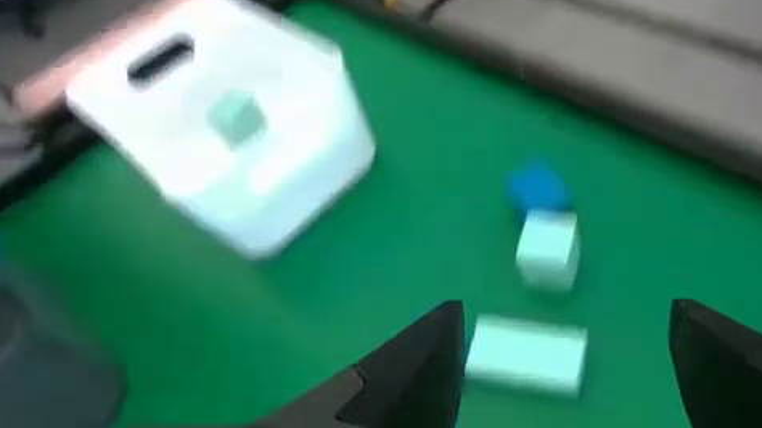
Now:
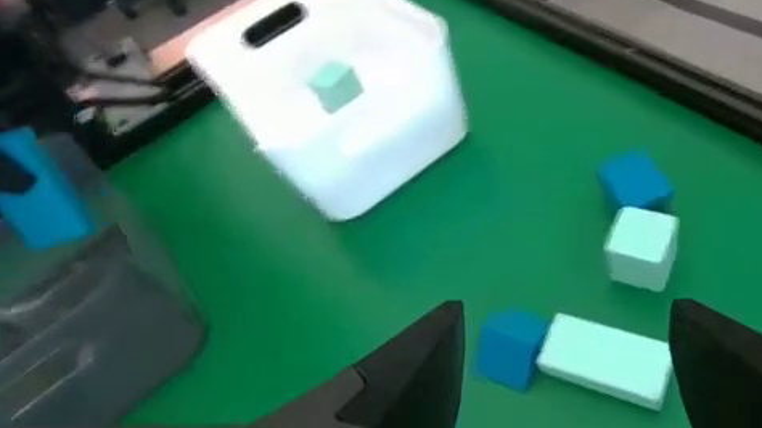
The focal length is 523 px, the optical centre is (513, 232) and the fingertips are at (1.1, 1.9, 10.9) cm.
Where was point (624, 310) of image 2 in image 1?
[540, 310]
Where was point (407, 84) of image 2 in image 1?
[312, 111]
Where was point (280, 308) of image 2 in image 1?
[204, 352]
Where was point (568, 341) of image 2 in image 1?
[491, 346]
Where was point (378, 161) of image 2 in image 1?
[291, 193]
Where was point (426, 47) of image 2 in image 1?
[326, 74]
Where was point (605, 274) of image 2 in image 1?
[519, 278]
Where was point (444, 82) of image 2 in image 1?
[348, 107]
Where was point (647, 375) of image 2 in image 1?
[564, 368]
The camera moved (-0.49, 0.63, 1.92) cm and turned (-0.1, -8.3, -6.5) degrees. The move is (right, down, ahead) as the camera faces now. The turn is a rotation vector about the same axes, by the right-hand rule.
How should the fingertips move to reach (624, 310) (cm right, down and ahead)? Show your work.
Same point in image 1: (540, 310)
Lens distortion: small
Without the rotation = (540, 310) rotated by (0.1, 8.3, 6.5) degrees = (608, 317)
Shift in x = 608 - 624 = -16 px
Pixels from centre = 608 - 513 = 95 px
Depth = (focal length * move right - pixels from centre * move ahead) / shift = (523 * (-0.49) - 95 * 1.92) / (-16) = (-256.27 - 182.4) / (-16) = -438.67 / (-16) = 27.4 cm
Right of the camera = (x - centre x) * depth / focal length = (624 - 513) * 27.4 / 523 = 5.8 cm
Down from the camera = (y - centre y) * depth / focal length = (310 - 232) * 27.4 / 523 = 4.1 cm
From the fingertips = (right, down, depth) - fingertips = (5.8, 4.1, 27.4) - (1.1, 1.9, 10.9) = (4.7, 2.2, 16.5) cm
Would the fingertips close on that exact spot? no
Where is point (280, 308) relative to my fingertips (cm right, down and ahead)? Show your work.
Same point in image 1: (204, 352)
Lens distortion: small
Without the rotation = (204, 352) rotated by (0.1, 8.3, 6.5) degrees = (288, 313)
Shift in x = 288 - 280 = 8 px, too small to triangulate
Depth ~ 32.3 cm
Right of the camera = (x - centre x) * depth / focal length = (280 - 513) * 32.3 / 523 = -14.4 cm
Down from the camera = (y - centre y) * depth / focal length = (308 - 232) * 32.3 / 523 = 4.7 cm
From the fingertips = (right, down, depth) - fingertips = (-14.4, 4.7, 32.3) - (1.1, 1.9, 10.9) = (-15.5, 2.8, 21.4) cm
Would the fingertips close on that exact spot? no
